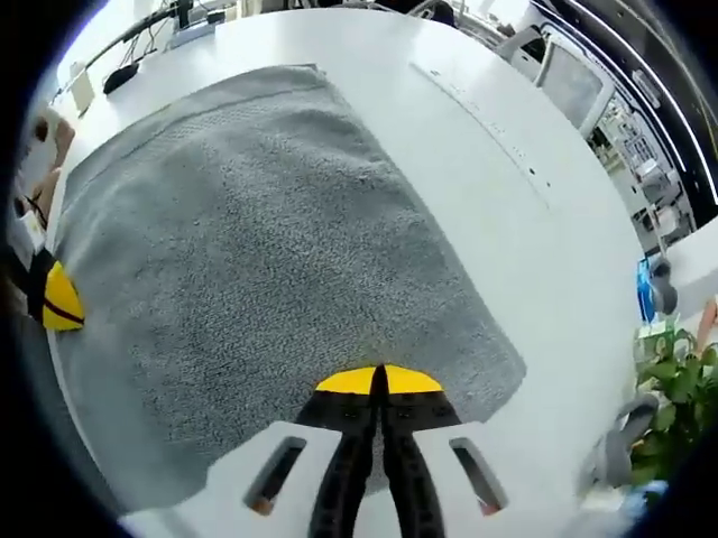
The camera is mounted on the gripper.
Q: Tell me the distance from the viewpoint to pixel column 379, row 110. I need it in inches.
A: 7.5 inches
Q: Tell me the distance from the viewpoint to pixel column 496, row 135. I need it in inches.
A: 9.1 inches
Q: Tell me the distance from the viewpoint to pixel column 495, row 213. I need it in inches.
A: 7.1 inches
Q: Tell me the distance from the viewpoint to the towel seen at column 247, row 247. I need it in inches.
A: 4.8 inches
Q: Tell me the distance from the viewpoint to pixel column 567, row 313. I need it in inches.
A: 6.7 inches
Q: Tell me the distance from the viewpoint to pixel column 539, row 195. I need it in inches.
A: 8.4 inches
